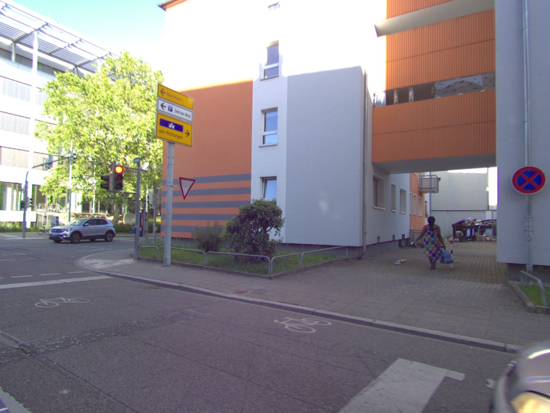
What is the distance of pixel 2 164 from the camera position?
120ft

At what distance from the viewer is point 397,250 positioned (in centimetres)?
1830

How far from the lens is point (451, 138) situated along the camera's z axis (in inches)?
505

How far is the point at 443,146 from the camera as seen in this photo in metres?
12.9

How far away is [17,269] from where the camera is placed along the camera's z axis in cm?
992

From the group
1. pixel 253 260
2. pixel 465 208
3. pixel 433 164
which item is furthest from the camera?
pixel 465 208

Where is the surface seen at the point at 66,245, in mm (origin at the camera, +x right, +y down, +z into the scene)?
(-11964, 2186, 19366)

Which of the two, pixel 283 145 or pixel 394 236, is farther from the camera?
pixel 394 236

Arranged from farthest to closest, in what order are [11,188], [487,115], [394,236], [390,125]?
1. [11,188]
2. [394,236]
3. [390,125]
4. [487,115]

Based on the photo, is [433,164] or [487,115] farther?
[433,164]

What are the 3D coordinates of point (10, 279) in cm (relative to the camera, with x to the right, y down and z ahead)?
(-638, 171, 805)

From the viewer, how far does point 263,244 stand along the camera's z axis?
1009 cm

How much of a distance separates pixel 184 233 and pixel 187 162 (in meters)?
3.32

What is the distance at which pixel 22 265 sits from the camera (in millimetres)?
10833

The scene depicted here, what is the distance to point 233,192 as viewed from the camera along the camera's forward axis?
15271 mm

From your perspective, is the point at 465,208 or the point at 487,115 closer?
the point at 487,115

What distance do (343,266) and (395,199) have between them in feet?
28.5

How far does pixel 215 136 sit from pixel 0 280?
10.1m

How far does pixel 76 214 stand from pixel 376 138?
1487 inches

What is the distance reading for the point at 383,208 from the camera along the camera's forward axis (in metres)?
16.0

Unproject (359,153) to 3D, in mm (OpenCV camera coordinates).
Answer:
(2992, -1837, 12724)

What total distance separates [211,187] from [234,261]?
21.1 feet

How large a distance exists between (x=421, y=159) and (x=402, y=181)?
700 centimetres
